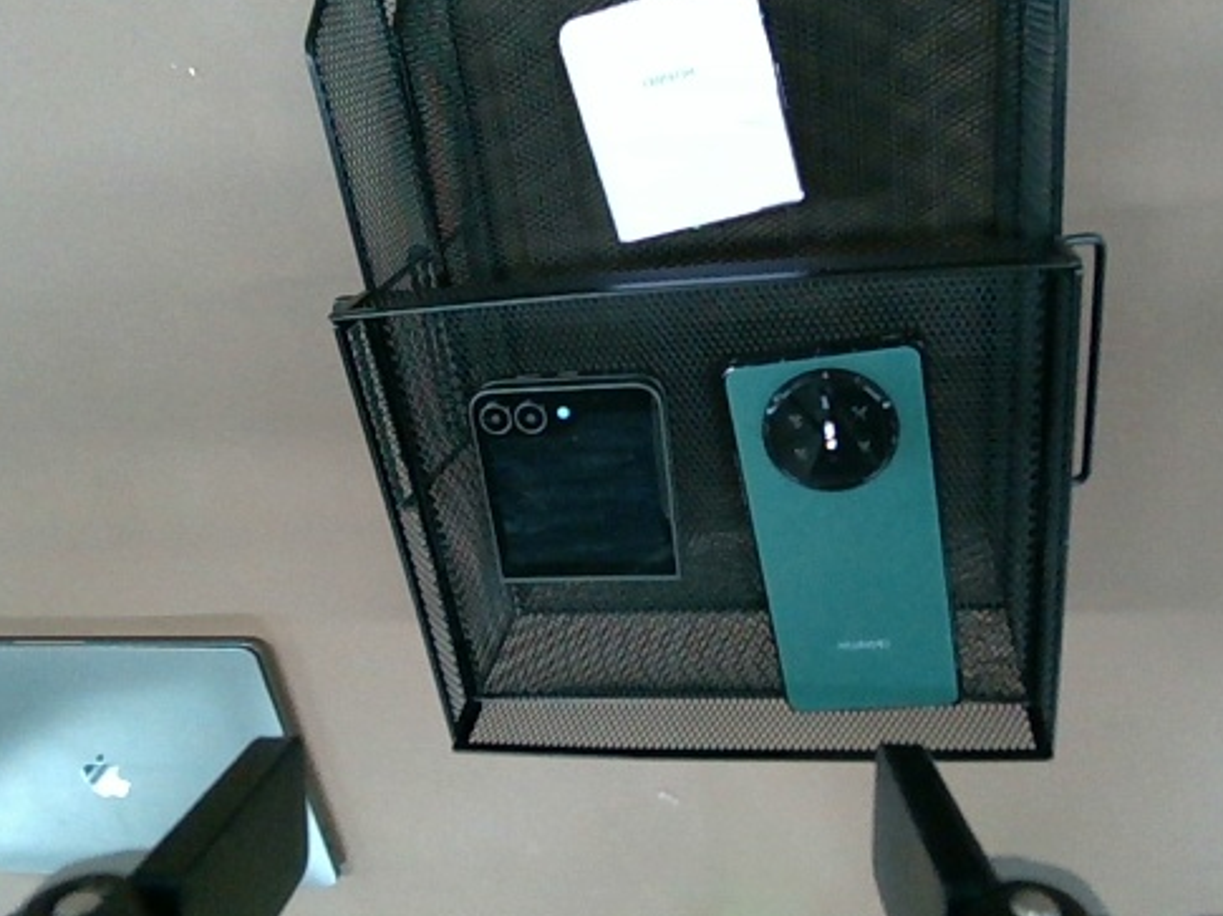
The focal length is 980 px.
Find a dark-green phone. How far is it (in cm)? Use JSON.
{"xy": [840, 528], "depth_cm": 35.2}
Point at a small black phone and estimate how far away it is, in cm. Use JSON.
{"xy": [573, 483], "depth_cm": 36.7}
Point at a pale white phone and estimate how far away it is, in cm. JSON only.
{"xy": [679, 104], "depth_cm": 35.9}
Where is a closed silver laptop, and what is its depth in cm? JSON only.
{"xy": [76, 750], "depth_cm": 67.0}
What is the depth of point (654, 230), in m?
0.382
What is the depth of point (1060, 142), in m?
0.305
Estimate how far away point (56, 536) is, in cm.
60.1
